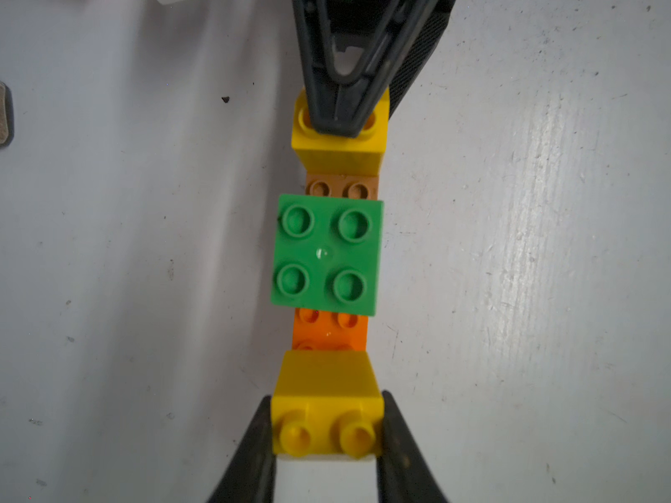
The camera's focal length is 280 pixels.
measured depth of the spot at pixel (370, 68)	8.0 centimeters
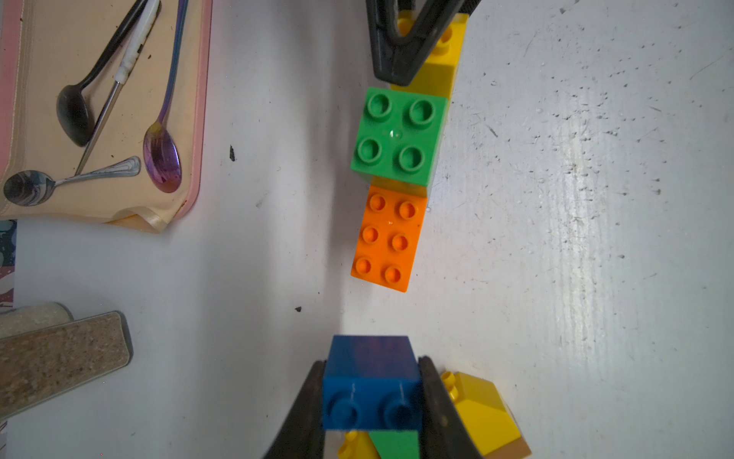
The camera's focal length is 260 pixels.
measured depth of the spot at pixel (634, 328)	15.8 centimeters
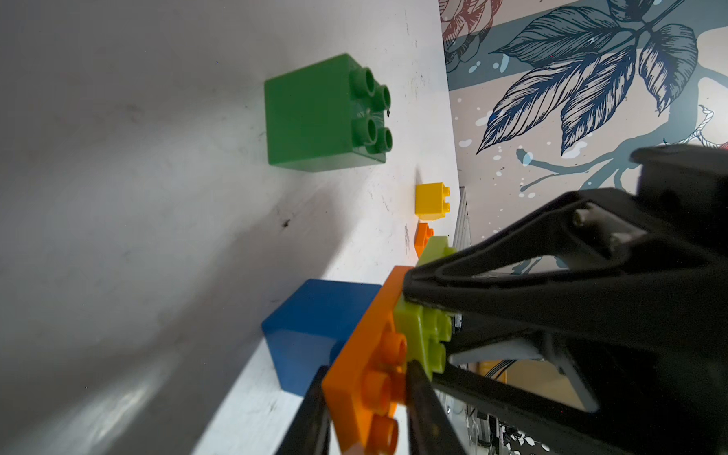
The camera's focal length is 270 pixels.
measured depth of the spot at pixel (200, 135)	8.3 centimeters
